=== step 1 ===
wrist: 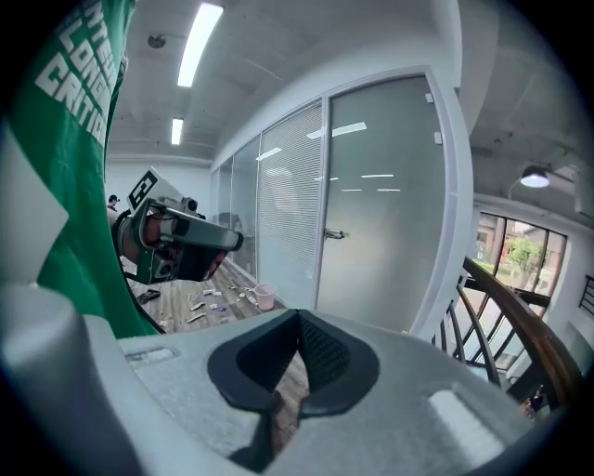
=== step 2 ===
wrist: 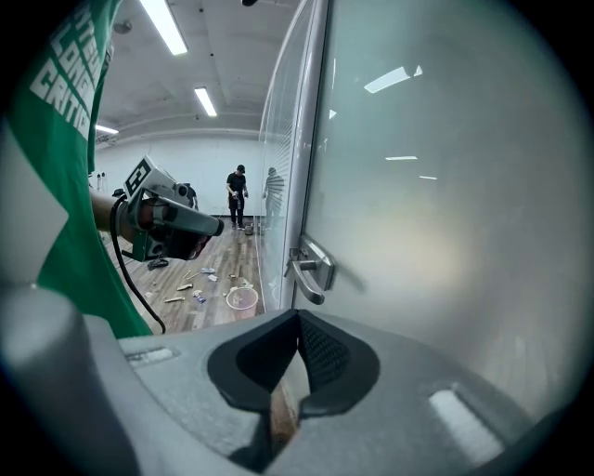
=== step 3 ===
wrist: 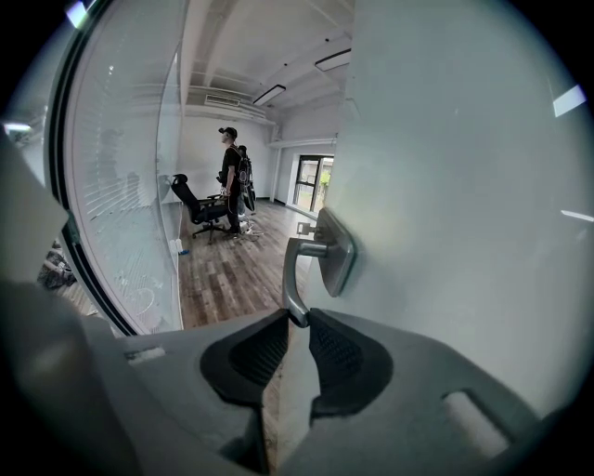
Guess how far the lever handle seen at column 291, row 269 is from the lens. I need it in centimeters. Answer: 13
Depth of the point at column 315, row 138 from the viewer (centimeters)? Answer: 326
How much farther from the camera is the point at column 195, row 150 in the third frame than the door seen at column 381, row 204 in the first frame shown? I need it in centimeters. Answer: 252
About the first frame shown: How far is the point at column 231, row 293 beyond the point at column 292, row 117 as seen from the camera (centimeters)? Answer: 48
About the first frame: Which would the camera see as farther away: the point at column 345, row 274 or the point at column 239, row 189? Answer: point at column 239, row 189
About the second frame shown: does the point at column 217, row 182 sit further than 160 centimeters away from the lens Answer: Yes
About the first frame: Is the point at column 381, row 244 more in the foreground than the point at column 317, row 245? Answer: Yes
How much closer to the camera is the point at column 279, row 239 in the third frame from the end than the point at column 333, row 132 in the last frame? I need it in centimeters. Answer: 147
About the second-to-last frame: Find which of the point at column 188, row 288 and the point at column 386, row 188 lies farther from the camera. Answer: point at column 188, row 288
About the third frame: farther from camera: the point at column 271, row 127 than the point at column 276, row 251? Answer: Yes
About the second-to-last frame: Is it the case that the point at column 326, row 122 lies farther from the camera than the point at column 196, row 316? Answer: No
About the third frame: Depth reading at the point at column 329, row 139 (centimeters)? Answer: 288
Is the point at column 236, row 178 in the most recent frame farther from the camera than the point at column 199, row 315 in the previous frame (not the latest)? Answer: Yes
